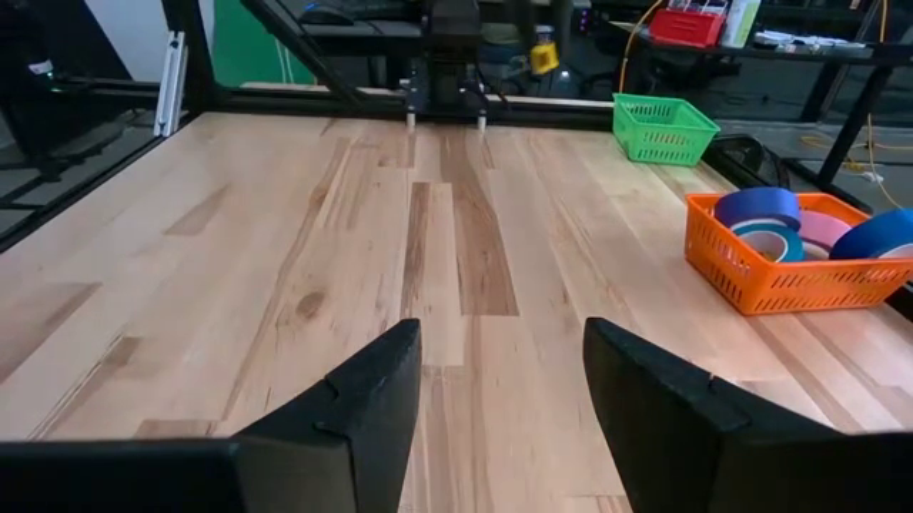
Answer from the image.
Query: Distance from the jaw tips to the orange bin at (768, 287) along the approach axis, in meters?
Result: 0.211 m.
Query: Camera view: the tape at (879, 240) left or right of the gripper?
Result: Right.
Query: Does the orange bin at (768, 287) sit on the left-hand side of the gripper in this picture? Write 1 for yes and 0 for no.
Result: 0
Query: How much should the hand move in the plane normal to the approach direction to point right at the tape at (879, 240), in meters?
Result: Right: 0.288 m, down: 0.049 m.
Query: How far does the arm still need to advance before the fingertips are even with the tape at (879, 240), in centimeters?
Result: 21.9 cm.
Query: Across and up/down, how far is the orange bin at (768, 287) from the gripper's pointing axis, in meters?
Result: Right: 0.211 m, down: 0.083 m.
